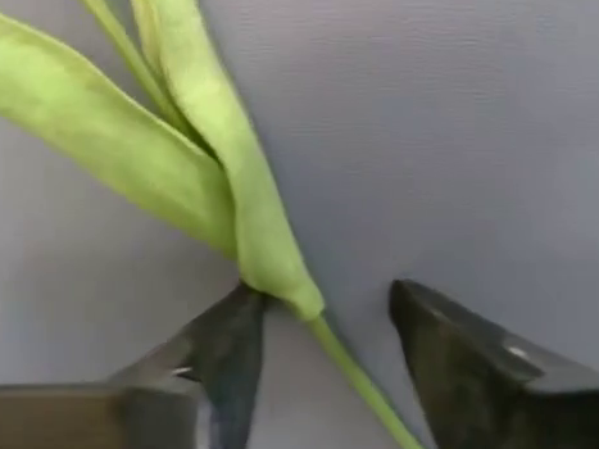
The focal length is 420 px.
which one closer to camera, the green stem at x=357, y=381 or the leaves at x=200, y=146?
leaves
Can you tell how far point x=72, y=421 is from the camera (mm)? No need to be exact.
34
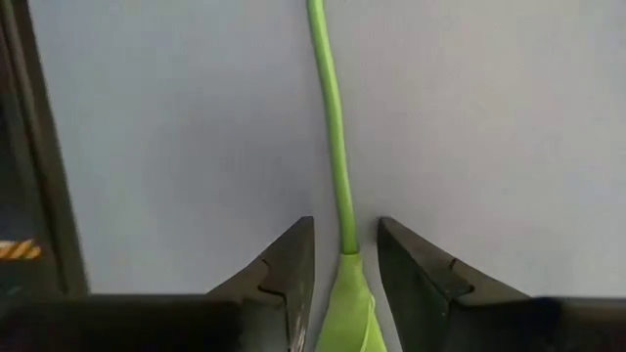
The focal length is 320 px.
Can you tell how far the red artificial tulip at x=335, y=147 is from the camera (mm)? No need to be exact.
108
